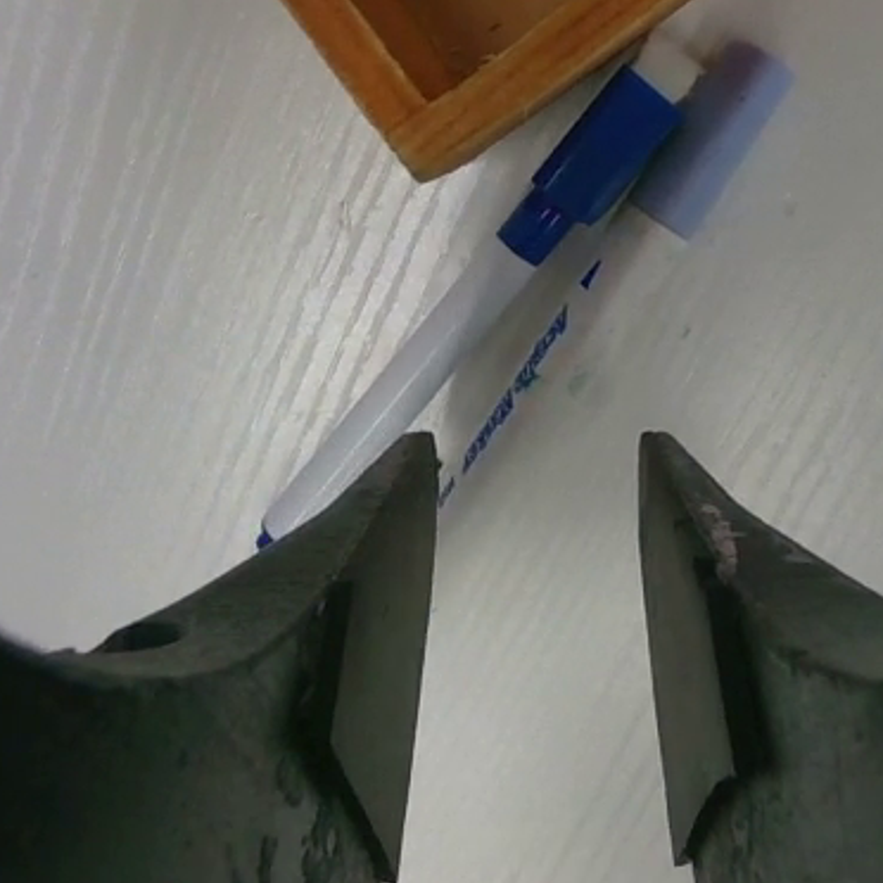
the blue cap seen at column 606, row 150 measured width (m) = 0.012
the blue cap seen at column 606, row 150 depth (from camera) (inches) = 5.5
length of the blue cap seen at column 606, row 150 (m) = 0.033
